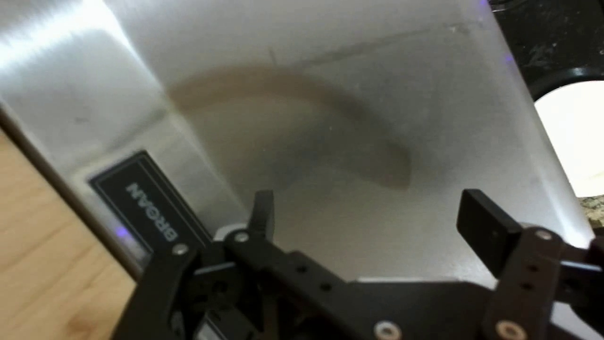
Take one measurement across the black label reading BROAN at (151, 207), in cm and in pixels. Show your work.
Actual size ≈ 2.8 cm
Opposite edges: (126, 228), (175, 190)
Size in pixels = √((175 − 126)² + (228 − 190)²) = 62 px
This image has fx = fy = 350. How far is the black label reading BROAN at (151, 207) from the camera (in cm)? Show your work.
Depth = focal length × actual size ÷ size in pixels = 350 × 2.8 ÷ 62 = 15.8 cm
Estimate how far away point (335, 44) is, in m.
0.16
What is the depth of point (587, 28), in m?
0.77
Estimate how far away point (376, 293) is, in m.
0.09
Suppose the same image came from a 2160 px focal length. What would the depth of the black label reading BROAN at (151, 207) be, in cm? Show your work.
Depth = focal length × actual size ÷ size in pixels = 2160 × 2.8 ÷ 62 = 97.5 cm
